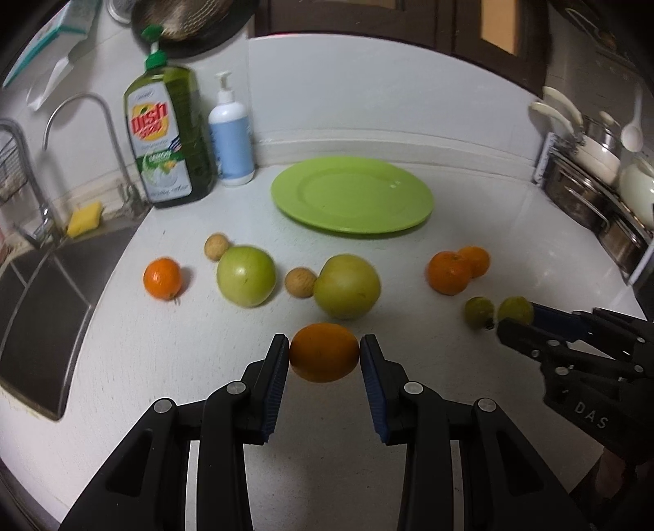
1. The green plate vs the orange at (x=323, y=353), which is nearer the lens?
orange
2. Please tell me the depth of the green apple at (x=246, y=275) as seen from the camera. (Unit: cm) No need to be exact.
18
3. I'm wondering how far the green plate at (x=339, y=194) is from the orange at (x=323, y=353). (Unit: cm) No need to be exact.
27
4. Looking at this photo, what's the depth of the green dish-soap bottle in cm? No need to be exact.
24
